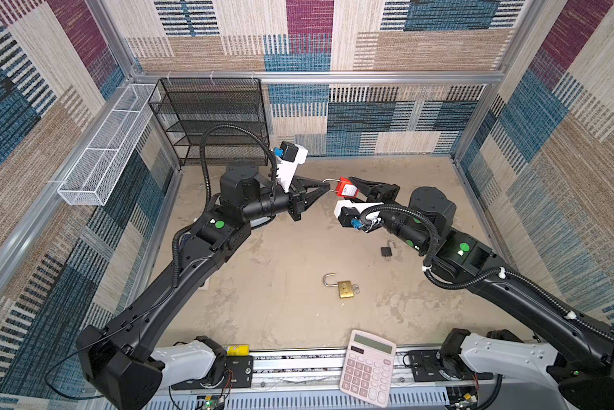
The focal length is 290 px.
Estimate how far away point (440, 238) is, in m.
0.482
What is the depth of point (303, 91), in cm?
104.4
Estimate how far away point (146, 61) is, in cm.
93.0
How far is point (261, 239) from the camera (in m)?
0.994
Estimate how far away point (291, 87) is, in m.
1.034
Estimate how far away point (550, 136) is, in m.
0.798
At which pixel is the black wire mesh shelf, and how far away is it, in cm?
(186, 106), 106.2 cm
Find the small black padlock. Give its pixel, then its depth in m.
(383, 252), 0.955 m
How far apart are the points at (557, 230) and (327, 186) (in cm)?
65.5
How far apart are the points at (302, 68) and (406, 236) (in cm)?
68.2
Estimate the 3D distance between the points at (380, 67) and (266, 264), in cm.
75.1
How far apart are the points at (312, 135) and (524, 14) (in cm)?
76.1
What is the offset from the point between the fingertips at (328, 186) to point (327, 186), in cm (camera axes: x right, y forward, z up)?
-0.3, -0.6, 0.0
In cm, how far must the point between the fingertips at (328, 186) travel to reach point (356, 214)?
8.7
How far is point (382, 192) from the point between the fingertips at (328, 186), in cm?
12.6
